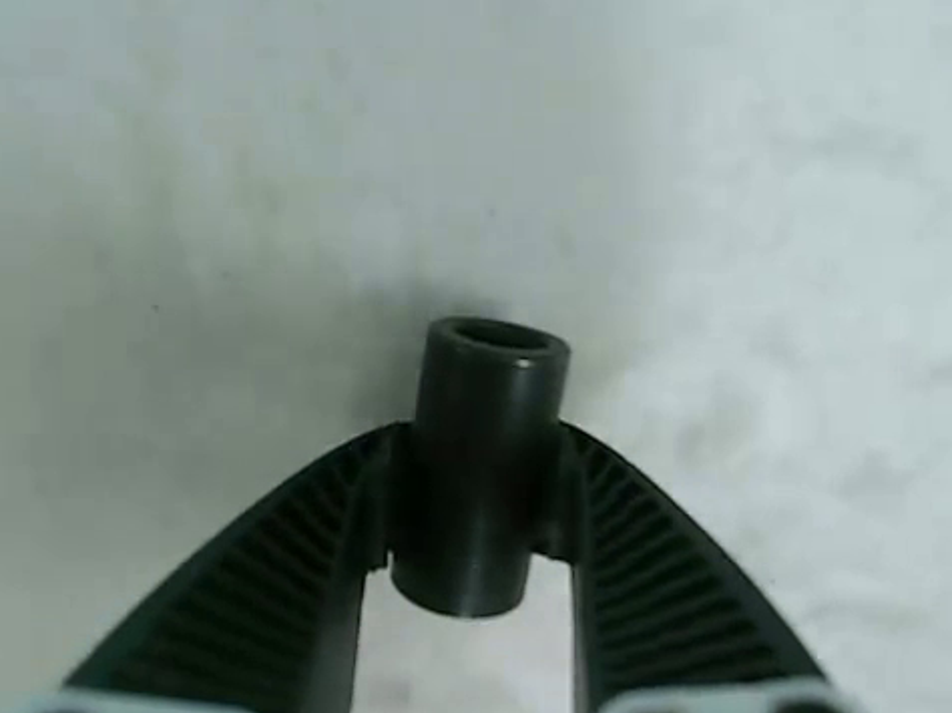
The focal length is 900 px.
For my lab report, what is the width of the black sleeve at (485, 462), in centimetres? Probably around 1.9 centimetres.
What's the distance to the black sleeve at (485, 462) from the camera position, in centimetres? Around 11.4 centimetres.
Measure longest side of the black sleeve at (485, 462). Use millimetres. Roughly 40 millimetres.
